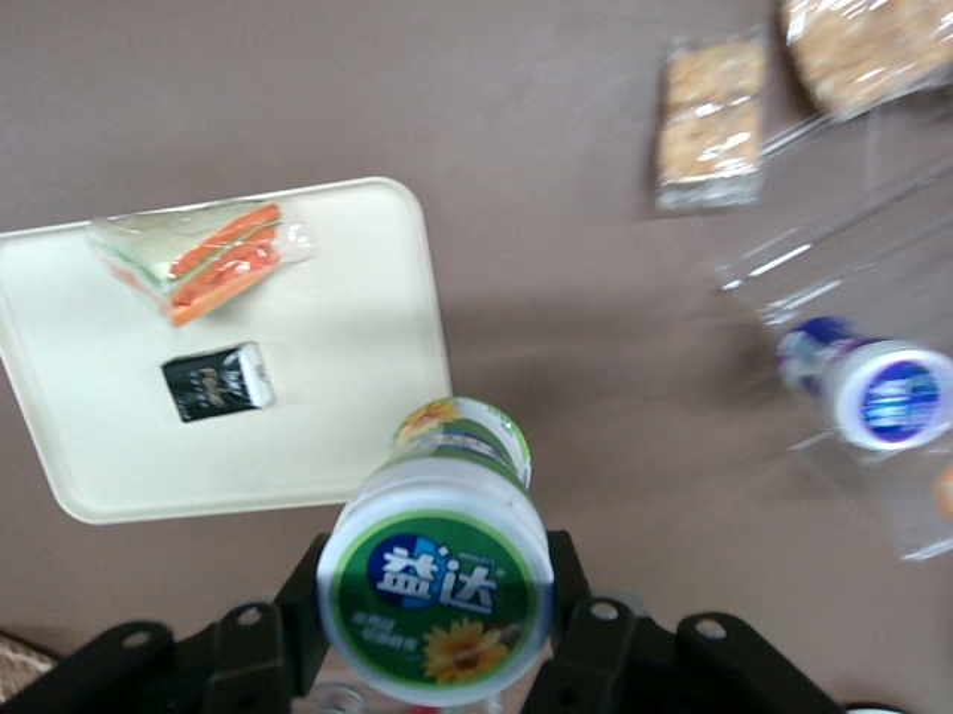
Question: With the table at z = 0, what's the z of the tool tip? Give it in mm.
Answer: 318

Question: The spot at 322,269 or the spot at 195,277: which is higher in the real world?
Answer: spot at 195,277

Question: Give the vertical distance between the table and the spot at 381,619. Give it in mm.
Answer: 347

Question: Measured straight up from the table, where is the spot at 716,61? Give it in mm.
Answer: 26

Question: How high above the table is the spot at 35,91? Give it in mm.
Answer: 0

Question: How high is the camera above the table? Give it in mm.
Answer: 451

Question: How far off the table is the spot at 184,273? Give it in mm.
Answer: 84

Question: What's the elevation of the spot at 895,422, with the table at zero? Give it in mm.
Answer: 172

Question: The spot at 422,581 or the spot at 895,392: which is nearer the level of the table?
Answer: spot at 895,392

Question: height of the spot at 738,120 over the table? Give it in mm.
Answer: 42

